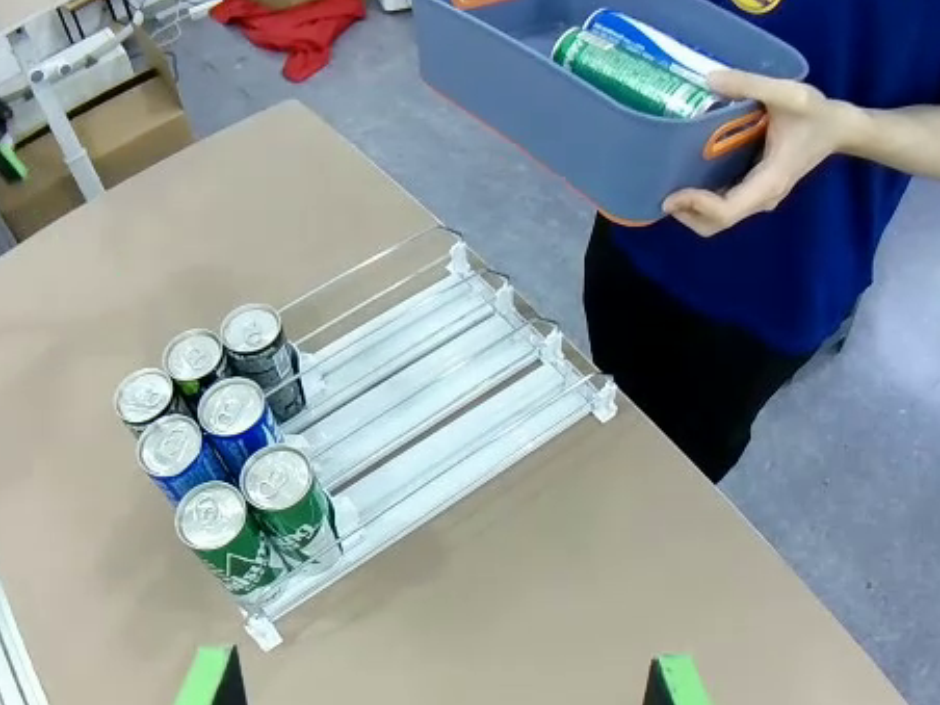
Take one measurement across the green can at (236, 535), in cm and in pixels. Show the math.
Actual size ≈ 4.2 cm
Endpoints: (208, 562), (252, 521)
Size in the image = √((252 - 208)² + (562 - 521)²) = 60 px
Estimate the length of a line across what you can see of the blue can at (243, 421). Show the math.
Actual size ≈ 4.9 cm
Endpoints: (211, 440), (269, 408)
Size in the image = √((269 - 211)² + (440 - 408)²) = 66 px
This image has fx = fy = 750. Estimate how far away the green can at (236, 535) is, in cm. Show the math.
Distance from the camera = focal length · actual size / size in the image = 750 · 4.2 / 60 = 52.5 cm
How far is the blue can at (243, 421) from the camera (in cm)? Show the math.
Distance from the camera = focal length · actual size / size in the image = 750 · 4.9 / 66 = 55.7 cm
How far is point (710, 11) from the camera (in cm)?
47.5
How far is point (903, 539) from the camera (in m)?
1.529
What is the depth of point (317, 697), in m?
0.570
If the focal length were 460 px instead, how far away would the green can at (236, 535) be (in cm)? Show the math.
Distance from the camera = focal length · actual size / size in the image = 460 · 4.2 / 60 = 32.2 cm
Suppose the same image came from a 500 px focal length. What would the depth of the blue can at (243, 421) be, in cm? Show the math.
Distance from the camera = focal length · actual size / size in the image = 500 · 4.9 / 66 = 37.1 cm
